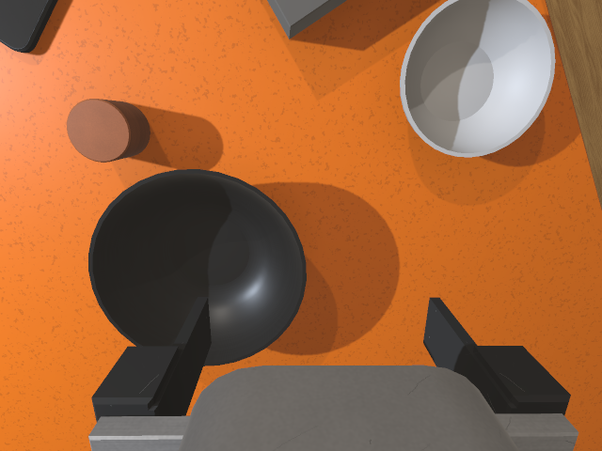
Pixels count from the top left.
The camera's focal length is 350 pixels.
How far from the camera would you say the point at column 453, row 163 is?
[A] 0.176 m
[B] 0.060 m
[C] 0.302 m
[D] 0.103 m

C

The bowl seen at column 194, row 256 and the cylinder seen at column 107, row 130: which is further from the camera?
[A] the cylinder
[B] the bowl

B

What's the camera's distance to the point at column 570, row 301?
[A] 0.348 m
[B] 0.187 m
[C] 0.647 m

A

